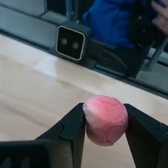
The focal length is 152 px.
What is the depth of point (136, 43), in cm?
70.6
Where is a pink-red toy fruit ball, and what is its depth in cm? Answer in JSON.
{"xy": [105, 119], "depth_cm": 8.5}
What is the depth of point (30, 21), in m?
2.166
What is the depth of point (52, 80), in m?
0.201
